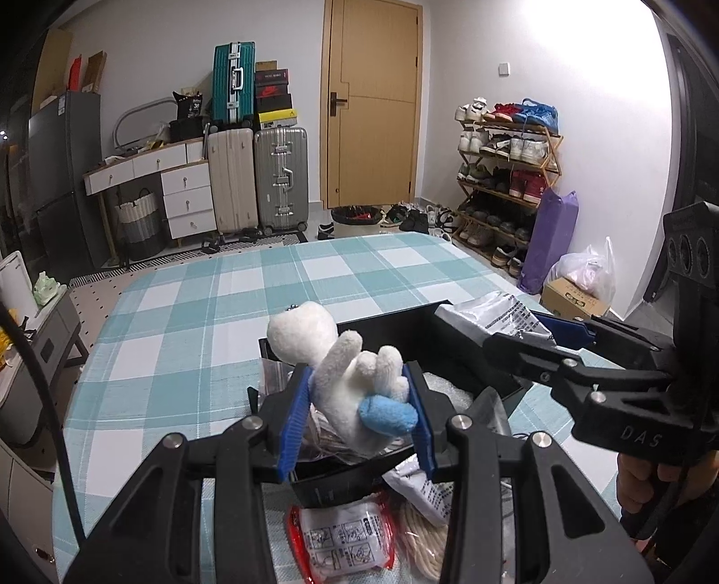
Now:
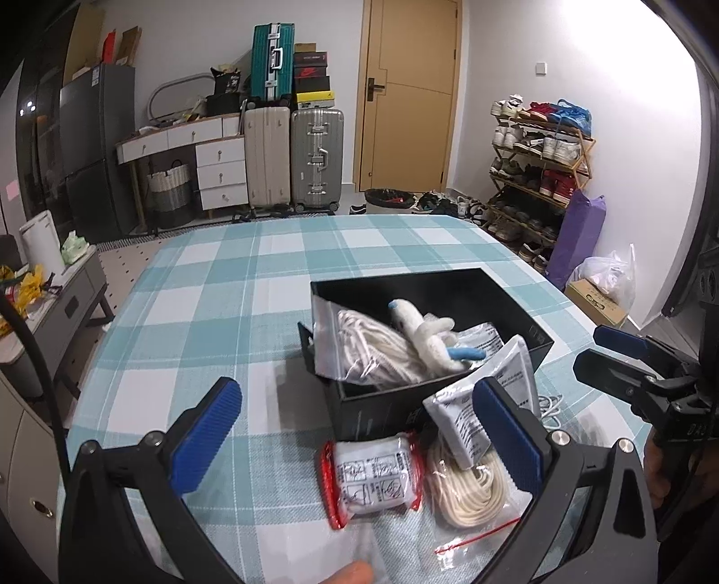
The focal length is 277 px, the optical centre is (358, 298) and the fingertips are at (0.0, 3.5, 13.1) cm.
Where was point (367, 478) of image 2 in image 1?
[335, 544]
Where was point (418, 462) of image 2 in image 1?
[389, 522]
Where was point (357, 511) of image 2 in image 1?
[329, 574]
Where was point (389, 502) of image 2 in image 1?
[360, 566]
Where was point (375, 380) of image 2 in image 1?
[330, 451]
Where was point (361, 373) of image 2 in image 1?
[312, 448]
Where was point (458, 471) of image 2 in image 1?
[432, 528]
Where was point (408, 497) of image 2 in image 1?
[379, 560]
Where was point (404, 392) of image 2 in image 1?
[359, 468]
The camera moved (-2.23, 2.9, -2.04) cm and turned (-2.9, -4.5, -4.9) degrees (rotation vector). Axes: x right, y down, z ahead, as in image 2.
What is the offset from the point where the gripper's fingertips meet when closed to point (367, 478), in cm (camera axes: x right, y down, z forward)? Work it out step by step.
Match in image 1: (335, 544)
Lens distortion: too large to triangulate
Estimated depth ~ 14.6 cm
Right of the camera ~ 0.6 cm
Down from the camera ~ 11.2 cm
From the fingertips = (right, down, depth) - fingertips = (0.6, 11.2, 14.6) - (0.0, 3.5, 13.1) = (0.6, 7.7, 1.5) cm
Would the fingertips close on that exact spot? no
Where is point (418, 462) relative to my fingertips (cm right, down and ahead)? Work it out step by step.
Match in image 1: (389, 522)
Lens distortion: too large to triangulate
Estimated depth ~ 16.0 cm
Right of the camera ~ 4.1 cm
Down from the camera ~ 11.0 cm
From the fingertips = (right, down, depth) - fingertips = (4.1, 11.0, 16.0) - (0.0, 3.5, 13.1) = (4.1, 7.5, 2.9) cm
Would the fingertips close on that exact spot? no
